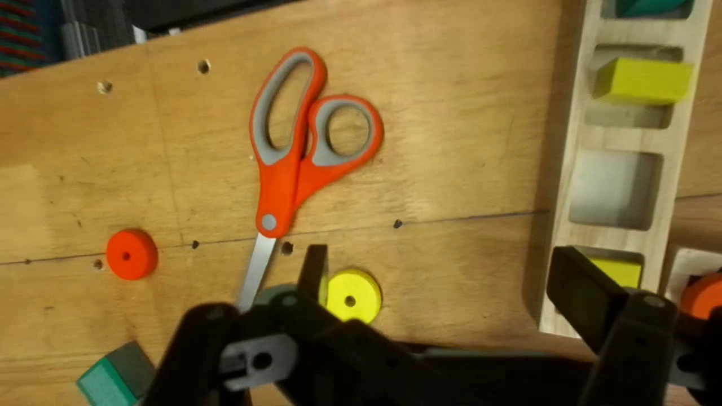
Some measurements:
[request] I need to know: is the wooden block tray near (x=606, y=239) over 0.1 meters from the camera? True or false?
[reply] true
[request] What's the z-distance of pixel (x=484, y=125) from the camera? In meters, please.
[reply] 0.236
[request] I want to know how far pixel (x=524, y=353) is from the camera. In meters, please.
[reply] 0.248
